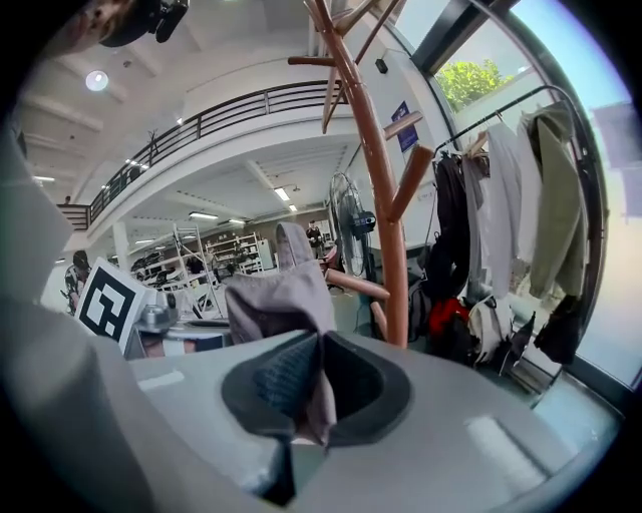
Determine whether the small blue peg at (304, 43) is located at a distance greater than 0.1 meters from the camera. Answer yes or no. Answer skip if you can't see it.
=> skip
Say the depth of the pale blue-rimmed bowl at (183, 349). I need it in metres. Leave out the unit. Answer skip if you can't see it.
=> skip
